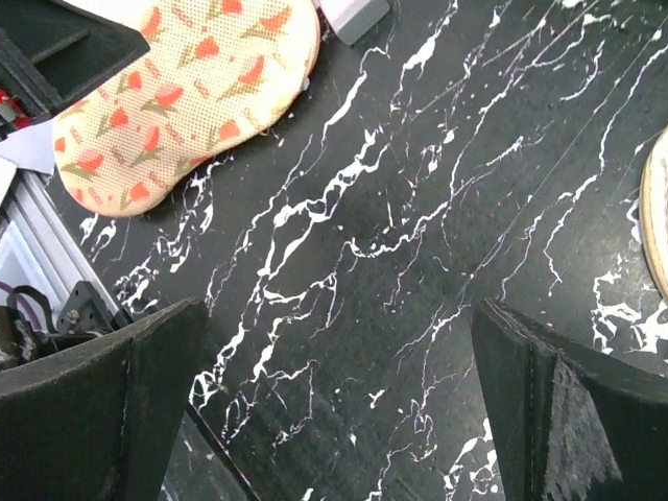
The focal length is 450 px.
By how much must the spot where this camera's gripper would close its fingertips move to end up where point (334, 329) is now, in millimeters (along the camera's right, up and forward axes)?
(-1, -39, 183)

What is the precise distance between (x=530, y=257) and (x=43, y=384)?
0.821ft

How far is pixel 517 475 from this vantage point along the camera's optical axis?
10.7 centimetres

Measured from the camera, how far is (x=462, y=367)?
0.28 metres

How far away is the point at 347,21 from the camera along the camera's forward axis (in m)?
0.34

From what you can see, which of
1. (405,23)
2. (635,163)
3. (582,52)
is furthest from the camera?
(405,23)

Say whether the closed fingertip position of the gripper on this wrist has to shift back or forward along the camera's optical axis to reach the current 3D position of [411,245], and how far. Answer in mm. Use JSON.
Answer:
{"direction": "forward", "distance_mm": 158}

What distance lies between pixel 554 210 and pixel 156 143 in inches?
13.32

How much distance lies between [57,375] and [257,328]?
11.55 inches

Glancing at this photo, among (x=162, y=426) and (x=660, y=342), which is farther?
(x=660, y=342)

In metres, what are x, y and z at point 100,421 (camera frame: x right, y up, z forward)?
(-0.044, -0.033, 0.089)

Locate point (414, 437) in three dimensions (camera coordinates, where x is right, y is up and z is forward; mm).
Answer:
(53, -122, 289)

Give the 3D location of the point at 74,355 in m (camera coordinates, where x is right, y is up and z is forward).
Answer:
(-0.053, -0.021, 0.095)

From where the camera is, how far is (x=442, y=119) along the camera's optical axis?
1.006ft

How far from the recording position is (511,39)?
286 mm

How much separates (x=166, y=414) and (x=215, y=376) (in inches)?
11.24

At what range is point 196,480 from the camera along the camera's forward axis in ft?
1.28

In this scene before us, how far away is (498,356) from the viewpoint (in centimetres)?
12.1

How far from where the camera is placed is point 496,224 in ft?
0.91

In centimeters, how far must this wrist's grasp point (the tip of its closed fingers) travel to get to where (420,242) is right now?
16.7

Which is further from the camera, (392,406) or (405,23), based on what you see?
(405,23)

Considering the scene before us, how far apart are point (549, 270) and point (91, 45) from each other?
0.944 ft

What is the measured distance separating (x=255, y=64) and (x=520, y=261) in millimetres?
258

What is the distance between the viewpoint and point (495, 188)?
0.28 meters

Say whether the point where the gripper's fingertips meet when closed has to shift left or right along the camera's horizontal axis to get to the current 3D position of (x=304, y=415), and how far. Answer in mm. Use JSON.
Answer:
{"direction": "left", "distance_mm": 23}

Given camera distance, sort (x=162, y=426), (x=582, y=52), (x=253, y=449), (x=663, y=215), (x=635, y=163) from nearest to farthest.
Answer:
(x=162, y=426)
(x=663, y=215)
(x=635, y=163)
(x=582, y=52)
(x=253, y=449)

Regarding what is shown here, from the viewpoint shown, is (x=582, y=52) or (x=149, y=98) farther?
(x=149, y=98)
